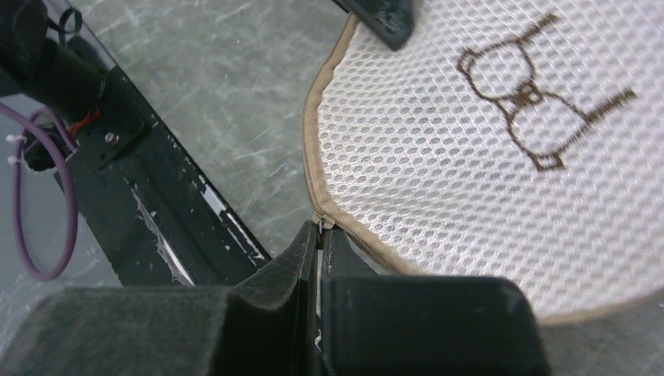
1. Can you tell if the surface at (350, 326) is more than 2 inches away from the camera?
no
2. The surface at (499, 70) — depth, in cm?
I'd say 13.4 centimetres.
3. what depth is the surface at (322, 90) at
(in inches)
The depth is 5.5 inches.
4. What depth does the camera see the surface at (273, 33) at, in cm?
The surface at (273, 33) sits about 36.1 centimetres away.
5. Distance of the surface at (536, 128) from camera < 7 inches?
yes
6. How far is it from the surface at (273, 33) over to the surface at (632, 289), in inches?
That's roughly 14.1 inches.
